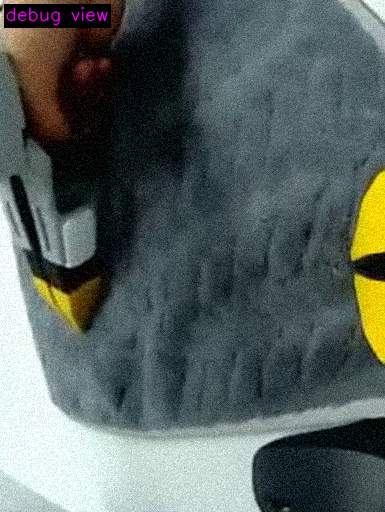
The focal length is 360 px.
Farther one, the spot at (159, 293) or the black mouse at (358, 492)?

the spot at (159, 293)

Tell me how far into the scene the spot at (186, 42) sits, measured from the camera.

6.7 inches

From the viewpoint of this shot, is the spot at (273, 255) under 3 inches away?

no

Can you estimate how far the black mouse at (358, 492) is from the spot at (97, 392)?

7.6 inches

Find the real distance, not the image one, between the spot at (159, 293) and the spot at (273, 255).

2.8 inches

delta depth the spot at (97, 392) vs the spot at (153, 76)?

2.1 inches

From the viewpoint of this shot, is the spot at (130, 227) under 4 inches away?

no

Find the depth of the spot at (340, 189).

4.9 inches

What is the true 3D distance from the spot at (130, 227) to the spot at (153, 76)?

3.5 inches

